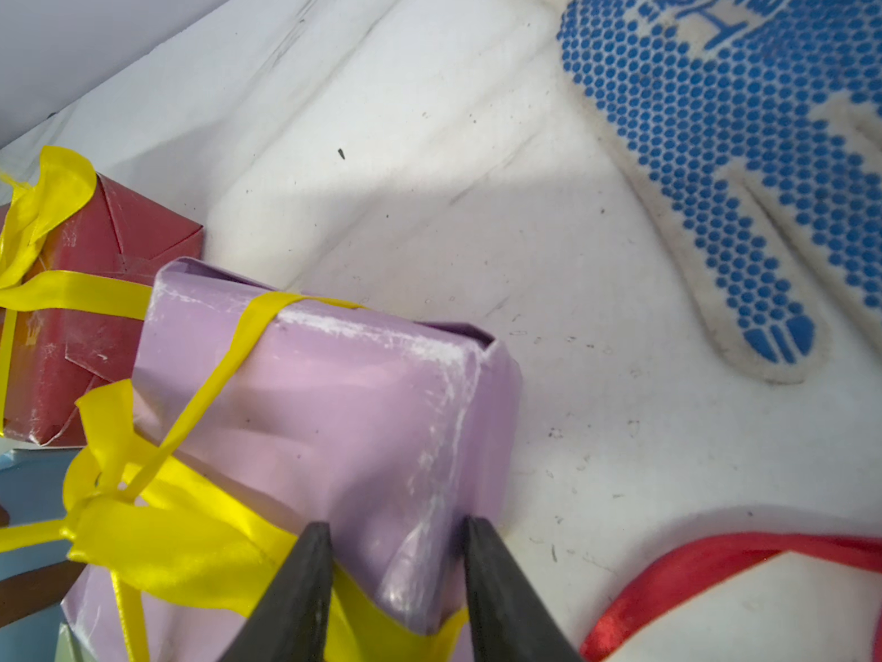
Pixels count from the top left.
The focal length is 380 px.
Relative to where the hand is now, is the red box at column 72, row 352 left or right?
Left
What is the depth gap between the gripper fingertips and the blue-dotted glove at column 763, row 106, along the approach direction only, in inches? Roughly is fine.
3 inches
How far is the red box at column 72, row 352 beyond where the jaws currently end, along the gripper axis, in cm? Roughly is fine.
10 centimetres
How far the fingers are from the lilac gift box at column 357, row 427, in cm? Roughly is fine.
3 centimetres
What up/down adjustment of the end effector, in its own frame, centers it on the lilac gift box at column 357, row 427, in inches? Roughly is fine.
1 inch up
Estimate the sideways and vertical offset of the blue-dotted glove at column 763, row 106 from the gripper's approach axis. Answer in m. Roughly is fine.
0.12 metres to the right, 0.09 metres up
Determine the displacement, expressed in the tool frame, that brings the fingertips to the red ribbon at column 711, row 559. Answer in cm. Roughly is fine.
9 centimetres to the right, 2 centimetres down, 1 centimetre forward
